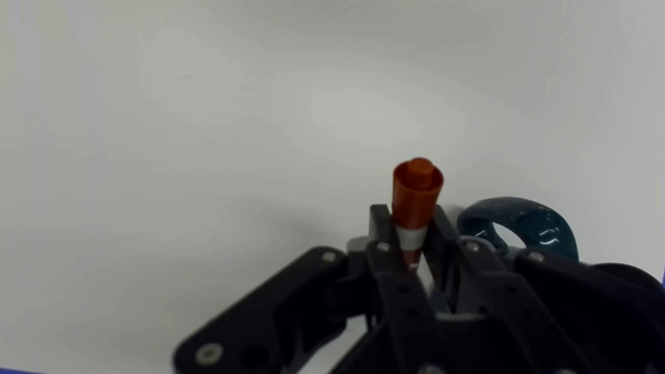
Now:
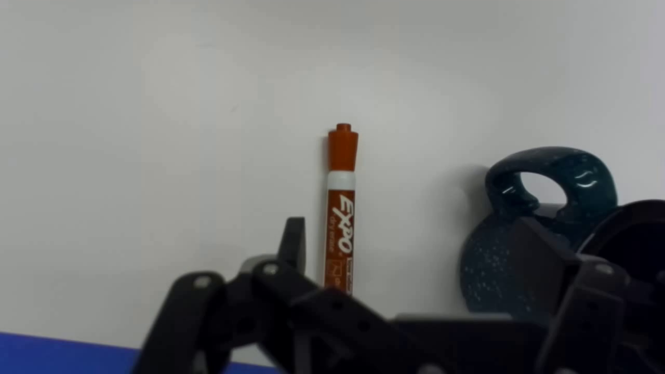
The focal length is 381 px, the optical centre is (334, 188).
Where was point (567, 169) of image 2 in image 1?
[531, 226]
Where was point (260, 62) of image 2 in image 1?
[238, 97]
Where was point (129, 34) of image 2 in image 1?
[107, 65]
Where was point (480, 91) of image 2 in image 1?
[457, 132]
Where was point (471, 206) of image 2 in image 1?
hidden
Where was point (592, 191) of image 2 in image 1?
[552, 248]
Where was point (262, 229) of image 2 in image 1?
[233, 263]
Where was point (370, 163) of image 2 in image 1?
[345, 200]
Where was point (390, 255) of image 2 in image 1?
hidden
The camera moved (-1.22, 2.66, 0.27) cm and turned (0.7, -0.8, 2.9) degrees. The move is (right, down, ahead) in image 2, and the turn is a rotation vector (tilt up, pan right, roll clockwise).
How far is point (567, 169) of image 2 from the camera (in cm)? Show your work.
In image 1: (531, 226)
Lens distortion: small
Corrected for the turn = (531, 226) rotated by (-0.7, 0.8, -2.9) degrees = (540, 221)
Shift in y = 221 - 169 = 52 px
Pixels from centre = 221 - 188 = 33 px
Depth = (focal length · move down - pixels from centre · move ahead) / shift = (381 · 2.66 - 33 · 0.27) / 52 = (1013.46 - 8.91) / 52 = 1004.55 / 52 = 19.3 cm
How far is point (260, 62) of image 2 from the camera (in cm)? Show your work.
In image 1: (238, 97)
Lens distortion: small
Corrected for the turn = (238, 97) rotated by (-0.7, 0.8, -2.9) degrees = (240, 107)
Shift in y = 107 - 62 = 45 px
Pixels from centre = 107 - 188 = -81 px
Depth = (focal length · move down - pixels from centre · move ahead) / shift = (381 · 2.66 - (-81) · 0.27) / 45 = (1013.46 - (-21.87)) / 45 = 1035.33 / 45 = 23.0 cm
